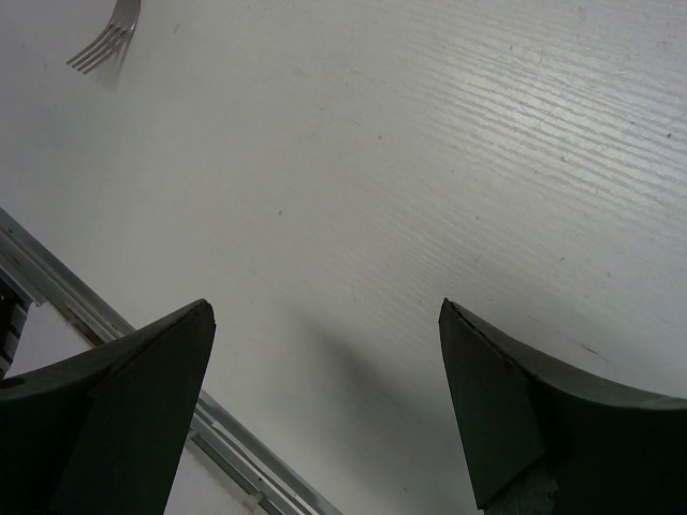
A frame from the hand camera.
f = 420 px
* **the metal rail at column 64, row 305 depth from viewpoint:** 34.2 centimetres
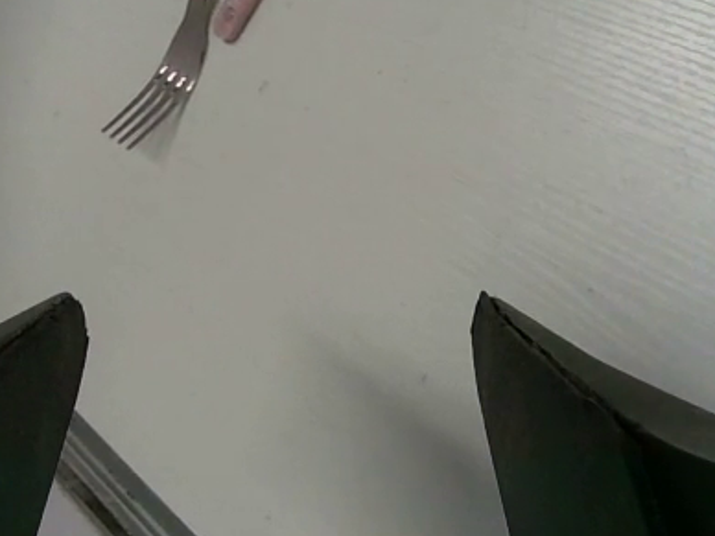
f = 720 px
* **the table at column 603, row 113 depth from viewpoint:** 24.9 centimetres
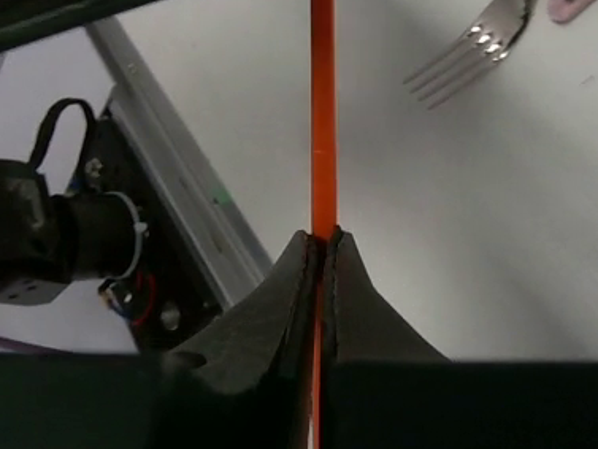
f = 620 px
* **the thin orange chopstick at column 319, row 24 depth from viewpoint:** 12.8 centimetres
